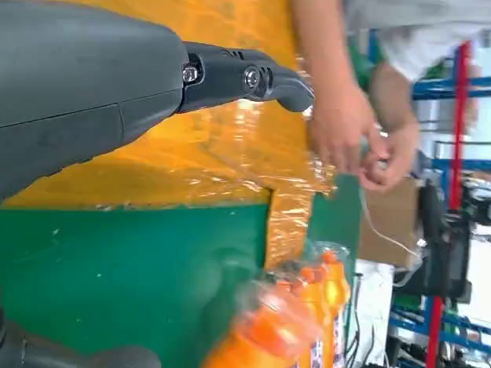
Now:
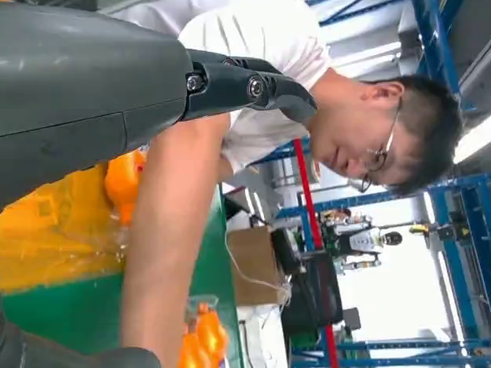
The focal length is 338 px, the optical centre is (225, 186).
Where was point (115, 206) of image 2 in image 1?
[266, 130]
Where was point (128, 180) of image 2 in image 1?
hidden
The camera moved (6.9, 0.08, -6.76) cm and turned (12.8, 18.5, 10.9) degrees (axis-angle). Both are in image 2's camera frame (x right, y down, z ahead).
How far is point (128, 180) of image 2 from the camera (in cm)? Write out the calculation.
In image 1: hidden, so can't triangulate
Depth ≈ 48.7 cm
